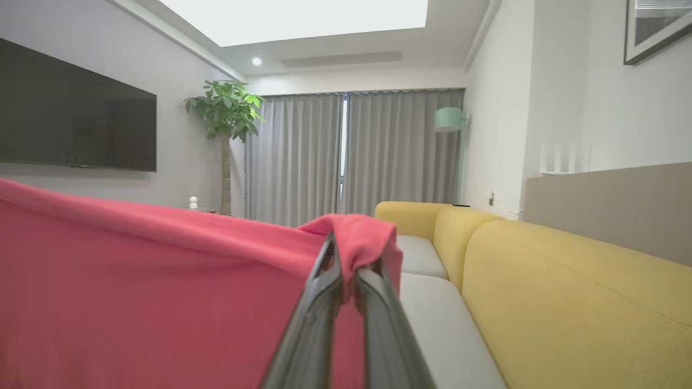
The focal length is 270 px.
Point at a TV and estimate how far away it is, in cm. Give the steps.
Location: (78, 118)
Edges: (74, 166), (80, 67)
Apparent span = sqrt((80 - 74)^2 + (166 - 67)^2) = 99 px
Actual span ≈ 70.2 cm
Depth = focal length * actual span / apparent span = 270 * 70.2 / 99 = 191.5 cm
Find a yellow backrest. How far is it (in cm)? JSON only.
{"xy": [580, 303], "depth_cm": 45.4}
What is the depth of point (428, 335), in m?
0.773
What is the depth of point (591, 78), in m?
1.275
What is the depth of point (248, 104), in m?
3.086
